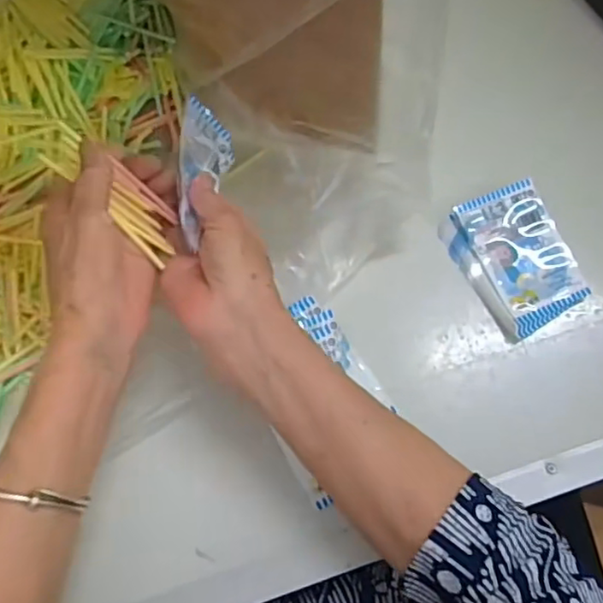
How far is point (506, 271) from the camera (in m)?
0.463
